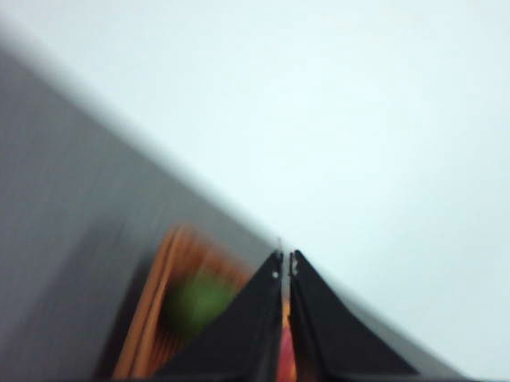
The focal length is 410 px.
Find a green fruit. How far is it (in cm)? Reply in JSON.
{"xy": [195, 301], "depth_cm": 34.5}
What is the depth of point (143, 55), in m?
0.672
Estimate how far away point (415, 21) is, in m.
0.702
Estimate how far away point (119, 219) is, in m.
0.447
